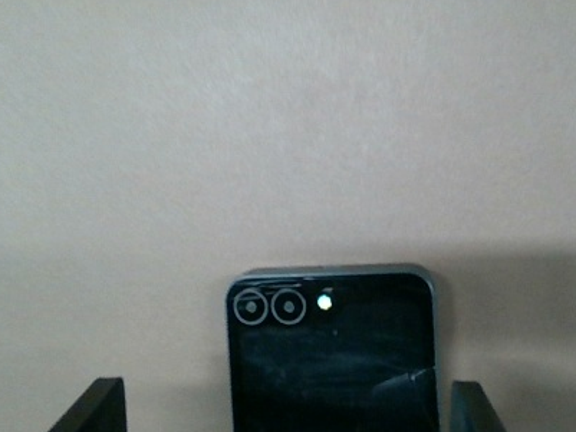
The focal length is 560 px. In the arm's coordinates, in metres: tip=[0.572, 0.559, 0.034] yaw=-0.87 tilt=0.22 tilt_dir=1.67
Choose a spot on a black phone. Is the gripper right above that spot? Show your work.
Black phone: at (333, 381)
Spot straight below the gripper: (310, 369)
Offset right in the image ≈ 0.007 m
Offset up in the image ≈ -0.004 m
Image right, in the arm's axes = (cos(yaw), sin(yaw)) = (cos(-0.87), sin(-0.87)) = (0.645, -0.764)
Image up, in the arm's axes = (-sin(yaw), cos(yaw)) = (0.764, 0.645)
Move = offset right × image right + offset up × image up = 0.007 × (0.645, -0.764) + (-0.004) × (0.764, 0.645) = (0.001, -0.008) m
Goal = tip + move = (0.572, 0.559) + (0.001, -0.008) = (0.573, 0.551) m
Length of the move = √(0.001² + (-0.008)²) = 0.008 m
Lined up (within 0.02 m)? 0.008 < 0.02, so yes
